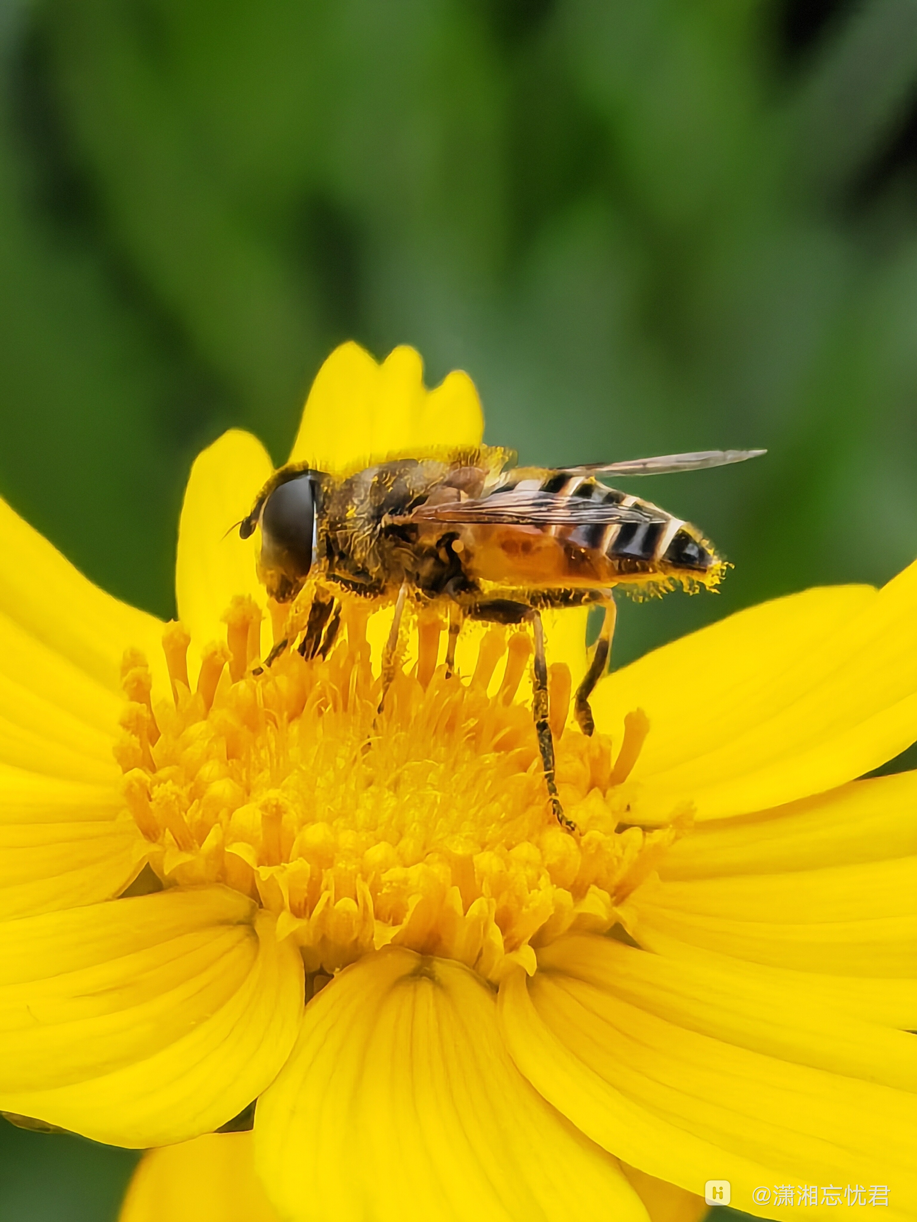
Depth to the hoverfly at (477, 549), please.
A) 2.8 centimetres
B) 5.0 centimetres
B
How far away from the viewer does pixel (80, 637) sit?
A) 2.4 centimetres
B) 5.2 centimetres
B
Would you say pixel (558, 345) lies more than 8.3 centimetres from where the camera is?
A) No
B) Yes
A
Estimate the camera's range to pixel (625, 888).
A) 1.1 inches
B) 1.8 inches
B
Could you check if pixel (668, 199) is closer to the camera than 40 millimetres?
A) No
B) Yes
A
